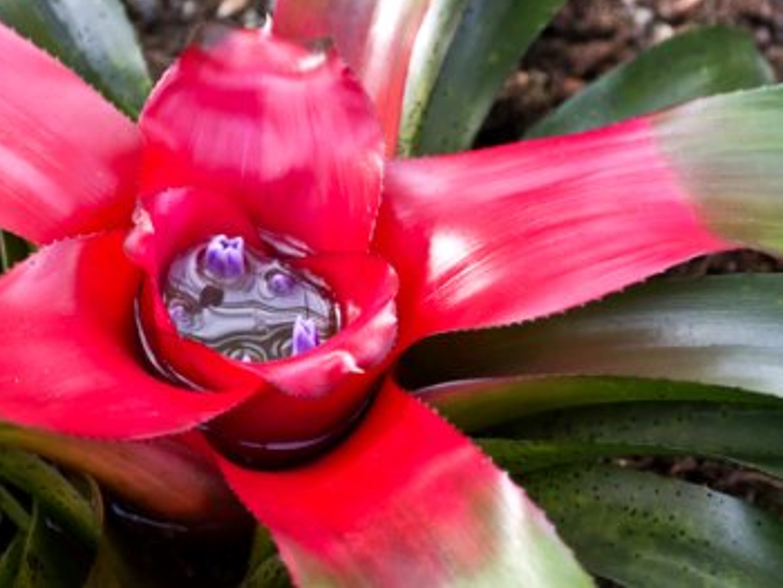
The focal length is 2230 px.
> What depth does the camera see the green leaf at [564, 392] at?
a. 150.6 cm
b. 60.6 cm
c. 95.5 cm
b. 60.6 cm
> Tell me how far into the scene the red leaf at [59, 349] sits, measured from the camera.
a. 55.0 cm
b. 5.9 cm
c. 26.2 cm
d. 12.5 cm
a. 55.0 cm
